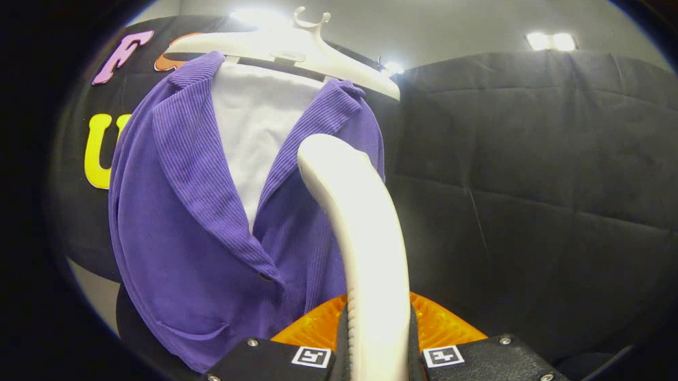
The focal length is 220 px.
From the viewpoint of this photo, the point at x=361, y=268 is 10.4 cm away.
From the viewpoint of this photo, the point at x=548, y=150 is 37.7 cm away.
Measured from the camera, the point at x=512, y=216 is 45.0 cm away.
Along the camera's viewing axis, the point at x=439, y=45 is 75.1 cm out.
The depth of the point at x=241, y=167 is 23.2 cm.
